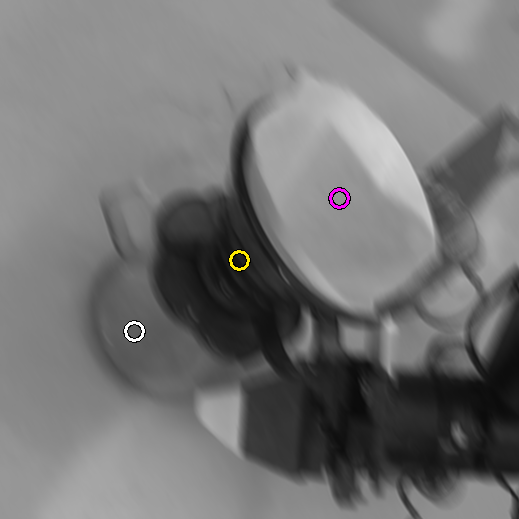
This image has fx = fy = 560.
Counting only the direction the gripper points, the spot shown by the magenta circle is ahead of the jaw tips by 5.6 in.
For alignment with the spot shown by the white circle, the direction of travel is left.
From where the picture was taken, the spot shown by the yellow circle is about 8.9 in away.
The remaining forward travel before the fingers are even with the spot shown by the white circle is 9.2 in.
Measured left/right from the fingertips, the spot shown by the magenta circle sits 1.3 in right.
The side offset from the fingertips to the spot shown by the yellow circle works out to 0.2 in left.
